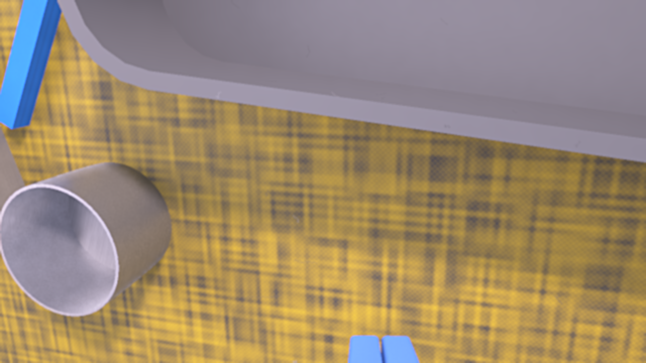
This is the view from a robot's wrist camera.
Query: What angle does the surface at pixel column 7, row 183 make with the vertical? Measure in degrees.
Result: ~0°
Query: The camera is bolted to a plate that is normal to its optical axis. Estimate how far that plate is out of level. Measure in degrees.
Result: ~22°
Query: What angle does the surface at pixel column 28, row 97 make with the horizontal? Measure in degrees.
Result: ~90°
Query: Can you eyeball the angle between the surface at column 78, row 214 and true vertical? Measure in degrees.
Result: ~90°
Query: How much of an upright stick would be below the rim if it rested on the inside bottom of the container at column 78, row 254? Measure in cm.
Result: ~4.0 cm
